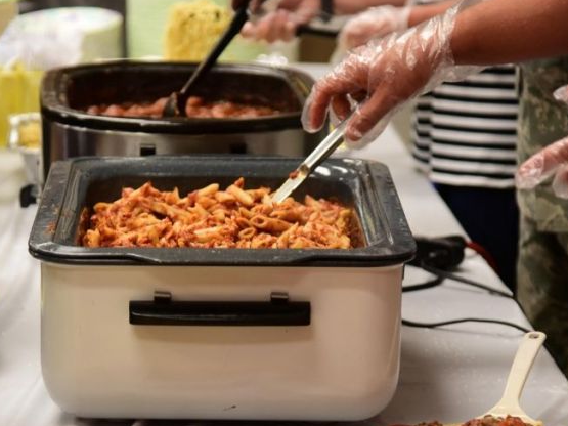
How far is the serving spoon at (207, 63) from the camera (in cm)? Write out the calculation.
Edge pixels: (244, 5), (170, 116)
Real size across the view: about 26.8 cm
Apparent size = sqrt((244 - 170)^2 + (116 - 5)^2) = 133 px
Focal length: about 1160 px
Distance = focal length * real size / apparent size = 1160 * 26.8 / 133 = 233.7 cm
